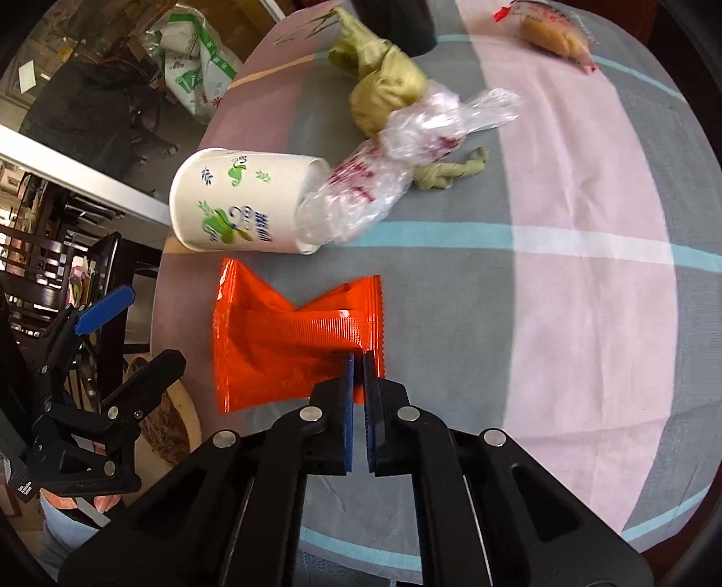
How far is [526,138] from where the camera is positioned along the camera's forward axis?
135 mm

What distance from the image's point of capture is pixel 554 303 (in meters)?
0.119

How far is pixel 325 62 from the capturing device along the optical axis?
0.201m

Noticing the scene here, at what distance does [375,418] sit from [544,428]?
0.343 ft

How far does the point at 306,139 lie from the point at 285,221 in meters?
0.105

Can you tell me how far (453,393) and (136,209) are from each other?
0.557 metres

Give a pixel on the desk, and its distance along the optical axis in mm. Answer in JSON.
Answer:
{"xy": [563, 316], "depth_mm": 116}

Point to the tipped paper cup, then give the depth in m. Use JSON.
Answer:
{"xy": [235, 203], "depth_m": 0.122}

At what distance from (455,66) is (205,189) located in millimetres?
206

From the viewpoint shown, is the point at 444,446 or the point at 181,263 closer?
the point at 444,446

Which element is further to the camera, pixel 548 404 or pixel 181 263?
pixel 181 263

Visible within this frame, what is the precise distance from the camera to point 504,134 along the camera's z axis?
0.459 ft

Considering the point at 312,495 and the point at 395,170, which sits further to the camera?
the point at 312,495

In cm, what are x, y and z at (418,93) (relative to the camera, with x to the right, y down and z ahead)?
(3.4, -11.2, 12.5)

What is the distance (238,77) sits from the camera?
0.246 metres

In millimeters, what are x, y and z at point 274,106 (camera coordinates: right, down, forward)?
(-77, -172, 209)

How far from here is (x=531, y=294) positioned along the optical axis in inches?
4.89

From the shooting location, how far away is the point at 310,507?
0.142 metres

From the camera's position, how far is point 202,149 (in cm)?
23.2

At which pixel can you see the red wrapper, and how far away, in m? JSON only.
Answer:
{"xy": [289, 339], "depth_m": 0.121}
